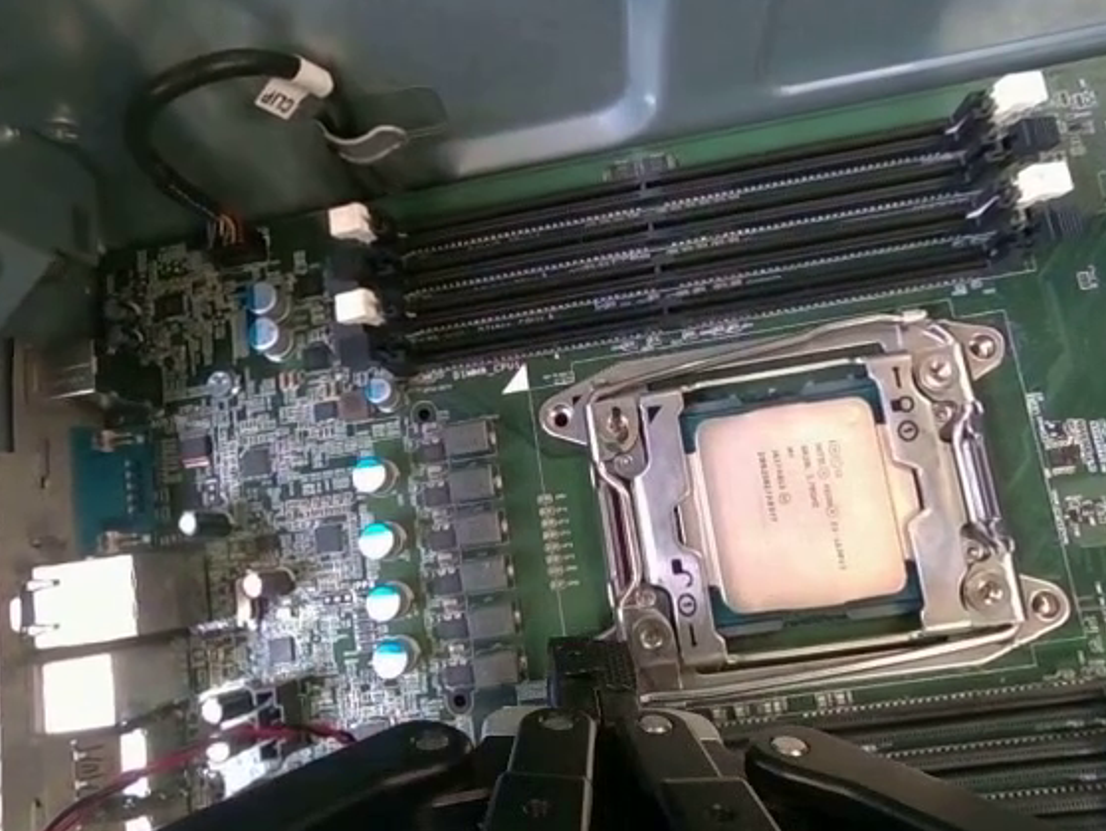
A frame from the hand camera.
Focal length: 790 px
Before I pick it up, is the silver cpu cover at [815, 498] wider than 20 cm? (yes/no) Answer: No.
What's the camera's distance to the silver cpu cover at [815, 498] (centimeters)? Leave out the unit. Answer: 16.4
